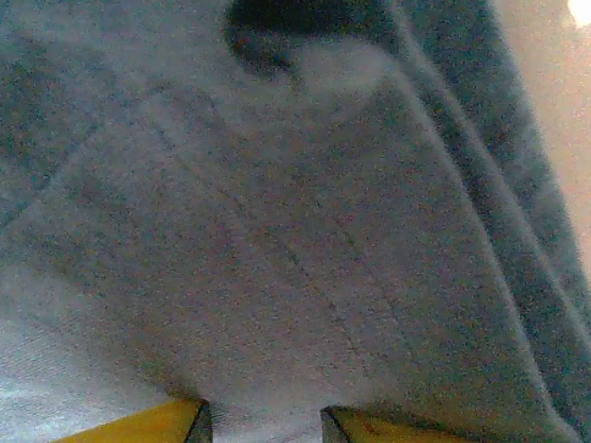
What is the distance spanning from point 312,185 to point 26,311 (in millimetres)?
55

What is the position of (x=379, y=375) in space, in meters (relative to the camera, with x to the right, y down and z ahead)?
(0.014, 0.026, 0.080)

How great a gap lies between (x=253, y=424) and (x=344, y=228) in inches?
2.01

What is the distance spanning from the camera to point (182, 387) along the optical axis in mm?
88

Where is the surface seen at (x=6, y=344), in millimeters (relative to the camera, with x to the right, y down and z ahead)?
(-54, 23, 84)

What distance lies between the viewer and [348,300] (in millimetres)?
73

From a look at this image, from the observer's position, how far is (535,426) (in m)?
0.079

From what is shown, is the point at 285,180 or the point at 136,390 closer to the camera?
the point at 285,180

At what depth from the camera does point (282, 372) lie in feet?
0.274

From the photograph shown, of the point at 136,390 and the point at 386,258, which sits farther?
the point at 136,390

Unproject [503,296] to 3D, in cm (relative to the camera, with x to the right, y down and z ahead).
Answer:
(2.9, 1.1, 6.9)

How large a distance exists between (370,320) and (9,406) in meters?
0.079

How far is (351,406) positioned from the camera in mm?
84

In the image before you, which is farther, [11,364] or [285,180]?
[11,364]

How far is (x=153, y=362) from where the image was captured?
0.277 feet

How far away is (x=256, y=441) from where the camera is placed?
9.8 centimetres

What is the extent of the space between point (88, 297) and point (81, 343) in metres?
0.012

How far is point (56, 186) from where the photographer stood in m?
0.065

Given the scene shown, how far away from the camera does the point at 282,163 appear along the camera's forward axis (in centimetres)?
6.1

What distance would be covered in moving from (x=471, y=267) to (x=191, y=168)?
4.0 cm

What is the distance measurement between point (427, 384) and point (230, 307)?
0.035m
